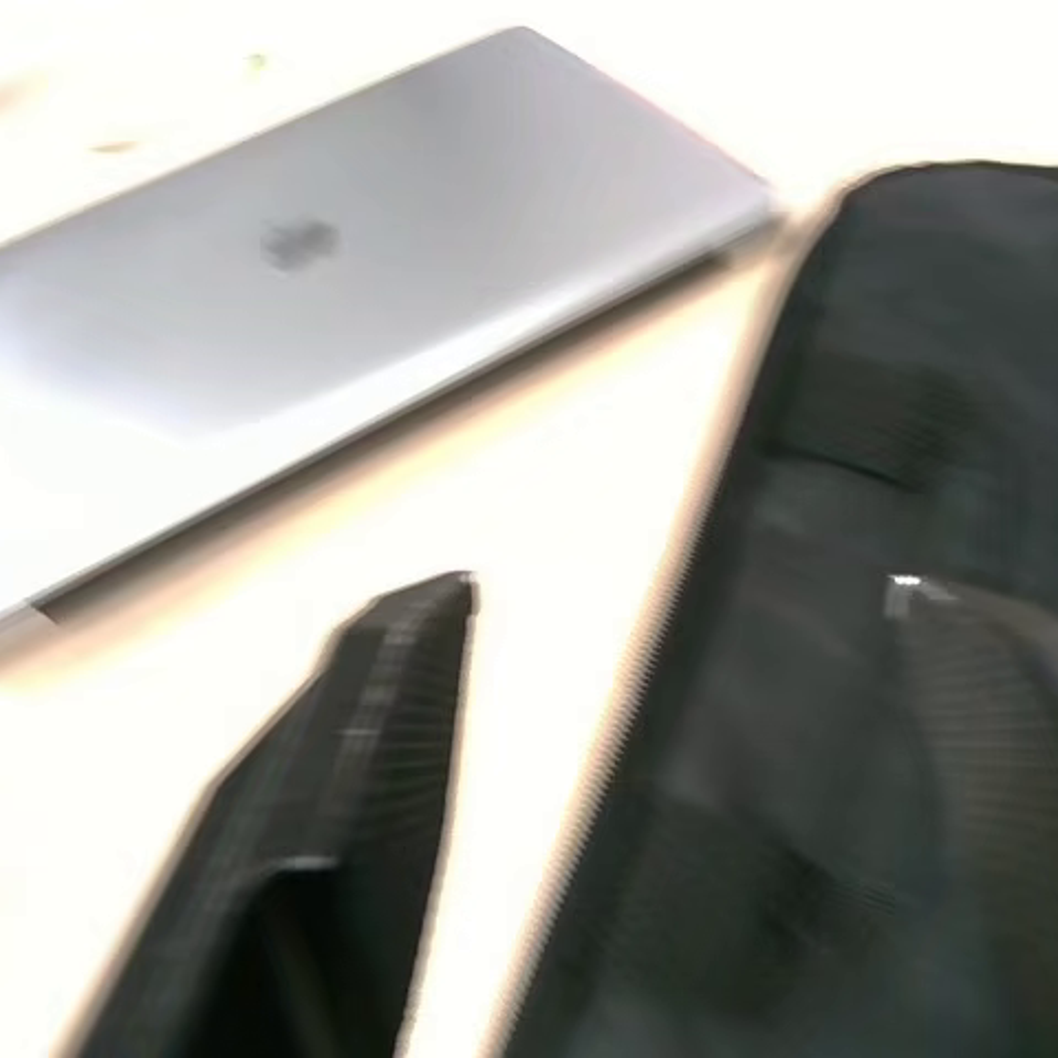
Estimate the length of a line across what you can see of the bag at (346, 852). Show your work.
True size: about 2.0 cm
Edges: (217, 786), (427, 894)
Size in pixels = sqrt((427 - 217)^2 + (894 - 786)^2) = 236 px
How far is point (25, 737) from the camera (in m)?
0.206
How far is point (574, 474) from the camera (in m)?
0.238
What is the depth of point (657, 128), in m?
0.324
